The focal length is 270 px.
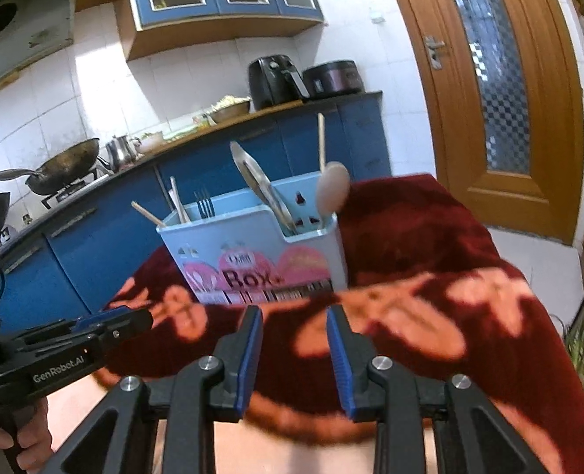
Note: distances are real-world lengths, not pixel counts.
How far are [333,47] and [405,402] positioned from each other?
5.792 ft

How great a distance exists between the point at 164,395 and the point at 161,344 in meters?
0.227

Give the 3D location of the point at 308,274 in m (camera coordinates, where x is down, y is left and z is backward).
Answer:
(0.036, -0.016, -0.262)

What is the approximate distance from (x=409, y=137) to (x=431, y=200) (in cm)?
119.6

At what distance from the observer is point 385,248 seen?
1.026 feet

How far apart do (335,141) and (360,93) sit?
1.422ft

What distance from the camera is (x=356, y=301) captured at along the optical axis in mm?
241

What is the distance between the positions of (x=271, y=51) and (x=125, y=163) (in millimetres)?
1119

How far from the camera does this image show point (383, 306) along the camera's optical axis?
22.4cm

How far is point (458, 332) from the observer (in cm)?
17.1

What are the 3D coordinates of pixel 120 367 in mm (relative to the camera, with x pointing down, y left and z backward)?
(147, 197, -234)

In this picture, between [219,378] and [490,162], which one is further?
[490,162]

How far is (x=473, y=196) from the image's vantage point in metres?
1.206

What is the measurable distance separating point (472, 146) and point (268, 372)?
4.670 feet

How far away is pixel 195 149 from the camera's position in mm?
751

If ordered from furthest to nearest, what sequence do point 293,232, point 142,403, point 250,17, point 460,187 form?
point 460,187 → point 250,17 → point 293,232 → point 142,403

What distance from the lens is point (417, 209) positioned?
35.5cm

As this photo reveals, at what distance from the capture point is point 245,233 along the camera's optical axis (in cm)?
24.5

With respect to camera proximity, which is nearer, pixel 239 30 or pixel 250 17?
pixel 250 17

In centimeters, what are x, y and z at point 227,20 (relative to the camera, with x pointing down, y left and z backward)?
(-100.7, 29.9, -92.1)

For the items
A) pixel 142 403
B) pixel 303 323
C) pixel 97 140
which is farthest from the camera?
pixel 97 140

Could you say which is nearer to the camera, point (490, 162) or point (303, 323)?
point (303, 323)

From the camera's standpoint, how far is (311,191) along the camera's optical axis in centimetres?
28.0
